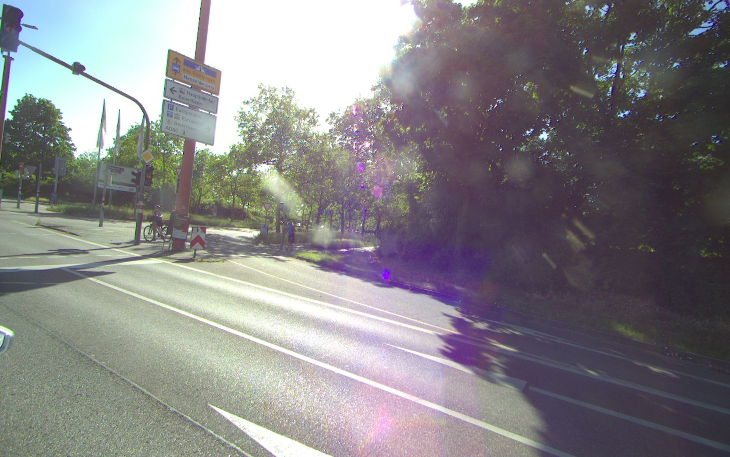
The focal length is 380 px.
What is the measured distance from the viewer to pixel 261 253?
63.4ft

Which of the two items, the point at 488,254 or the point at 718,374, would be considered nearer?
the point at 718,374

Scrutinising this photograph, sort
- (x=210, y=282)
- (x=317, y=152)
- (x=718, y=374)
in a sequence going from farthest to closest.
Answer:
(x=317, y=152) → (x=210, y=282) → (x=718, y=374)

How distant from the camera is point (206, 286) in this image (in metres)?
8.27

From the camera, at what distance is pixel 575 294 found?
39.1ft

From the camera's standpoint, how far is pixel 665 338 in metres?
8.53

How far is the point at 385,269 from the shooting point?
16.3 m

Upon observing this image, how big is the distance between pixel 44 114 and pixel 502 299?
68.9 metres

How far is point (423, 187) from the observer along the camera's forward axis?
16.9m

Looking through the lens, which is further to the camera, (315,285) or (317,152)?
(317,152)

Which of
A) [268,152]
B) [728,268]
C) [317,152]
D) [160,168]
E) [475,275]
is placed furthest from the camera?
[160,168]

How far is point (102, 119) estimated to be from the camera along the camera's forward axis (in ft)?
111

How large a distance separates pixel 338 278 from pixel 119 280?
689cm

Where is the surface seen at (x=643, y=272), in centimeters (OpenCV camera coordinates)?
(885, 104, 1201)

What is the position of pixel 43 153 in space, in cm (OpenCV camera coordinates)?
(-4478, -1140, 5198)

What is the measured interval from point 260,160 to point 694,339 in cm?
3611

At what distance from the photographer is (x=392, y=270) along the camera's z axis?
16.0 metres

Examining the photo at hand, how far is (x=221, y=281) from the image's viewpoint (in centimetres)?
927

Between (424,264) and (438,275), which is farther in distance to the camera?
(424,264)

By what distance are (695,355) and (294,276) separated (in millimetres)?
10212

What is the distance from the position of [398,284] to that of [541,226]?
7741mm

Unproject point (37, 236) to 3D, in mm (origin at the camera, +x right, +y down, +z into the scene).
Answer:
(-11834, -74, 13493)

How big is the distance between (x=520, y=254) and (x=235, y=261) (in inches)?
419
